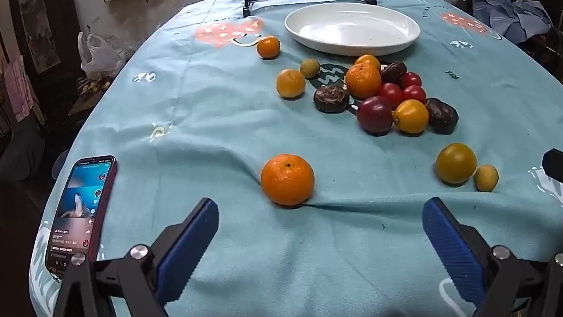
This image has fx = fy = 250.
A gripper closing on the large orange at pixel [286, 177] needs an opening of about 43 millimeters.
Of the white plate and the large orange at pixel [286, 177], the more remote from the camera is the white plate.
